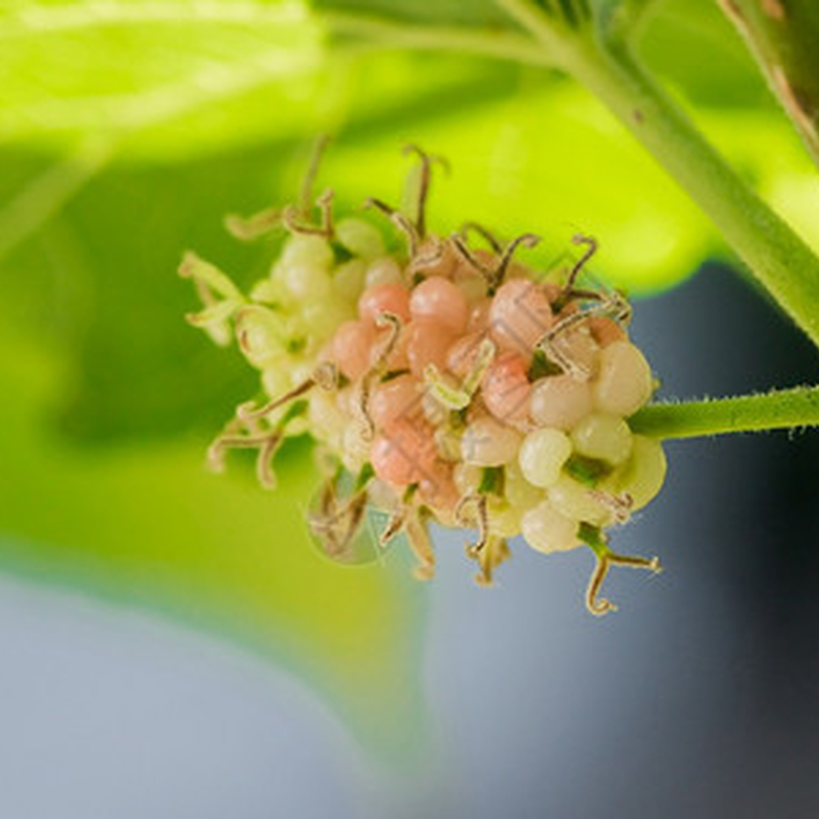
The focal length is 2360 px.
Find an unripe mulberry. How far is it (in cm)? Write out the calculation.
Position in the image: (438, 386)
Endpoints: (187, 260), (656, 490)
Apparent size = sqrt((656 - 187)^2 + (490 - 260)^2) = 522 px
Actual size: about 1.9 cm
Depth = focal length * actual size / apparent size = 2360 * 1.9 / 522 = 8.6 cm
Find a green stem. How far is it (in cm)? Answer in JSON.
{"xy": [790, 410], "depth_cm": 8.2}
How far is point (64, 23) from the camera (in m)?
0.113
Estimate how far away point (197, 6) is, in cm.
11.3
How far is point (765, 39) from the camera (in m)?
0.077
